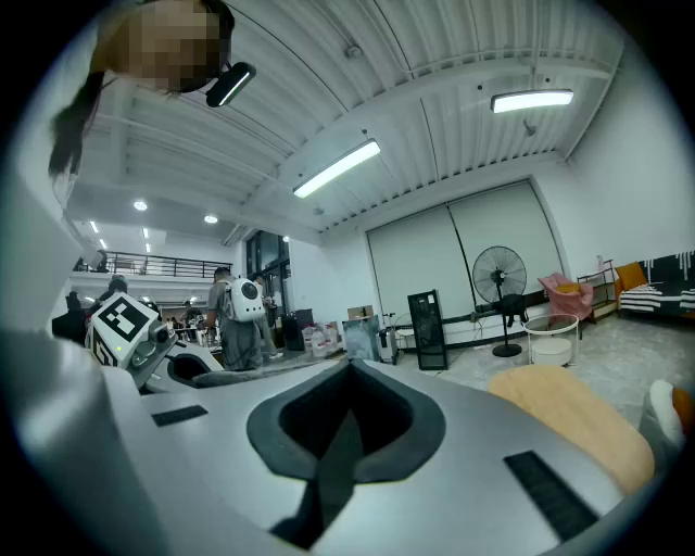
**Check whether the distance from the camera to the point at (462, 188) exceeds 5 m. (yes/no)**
No.

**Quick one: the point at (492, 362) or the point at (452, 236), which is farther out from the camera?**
The point at (452, 236).

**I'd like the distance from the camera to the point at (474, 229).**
2.51 m.

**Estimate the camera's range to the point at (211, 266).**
6.27 m.

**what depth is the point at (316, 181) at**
1.82 m.

